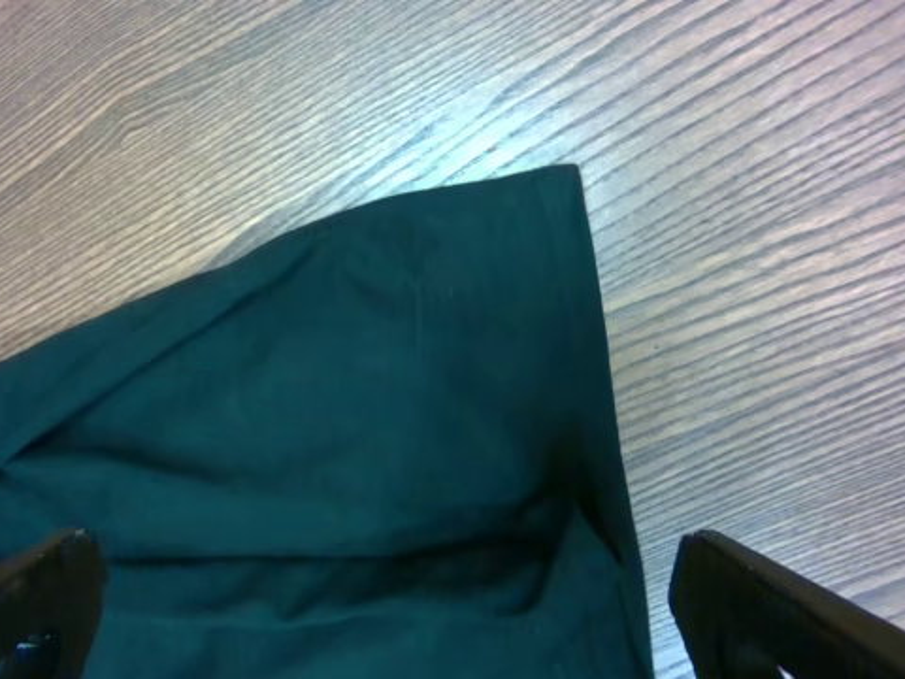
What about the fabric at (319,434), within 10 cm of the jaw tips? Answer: nope
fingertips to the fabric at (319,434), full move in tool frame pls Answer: left by 3.7 cm, down by 11.2 cm, forward by 20.3 cm
